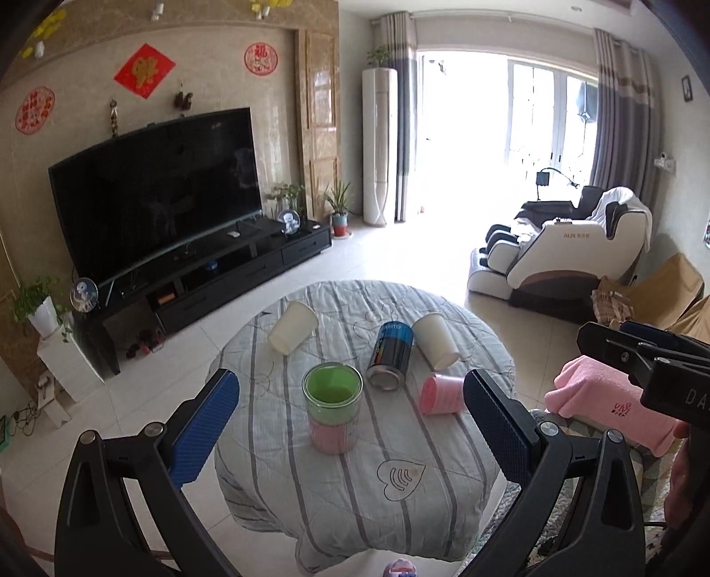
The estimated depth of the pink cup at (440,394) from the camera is 36 centimetres.
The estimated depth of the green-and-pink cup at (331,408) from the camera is 27 centimetres.
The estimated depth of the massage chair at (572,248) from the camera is 129 centimetres.
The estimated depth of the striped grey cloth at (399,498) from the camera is 28 centimetres.
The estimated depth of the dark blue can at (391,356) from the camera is 43 centimetres.
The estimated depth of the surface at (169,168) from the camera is 130 centimetres.
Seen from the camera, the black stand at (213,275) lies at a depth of 168 centimetres.
